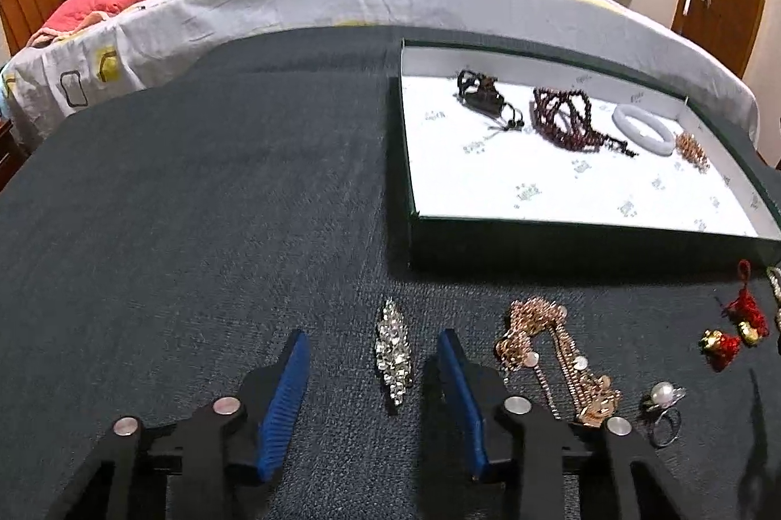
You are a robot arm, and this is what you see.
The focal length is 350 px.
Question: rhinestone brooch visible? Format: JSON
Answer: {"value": true}

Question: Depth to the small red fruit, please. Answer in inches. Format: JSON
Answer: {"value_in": null}

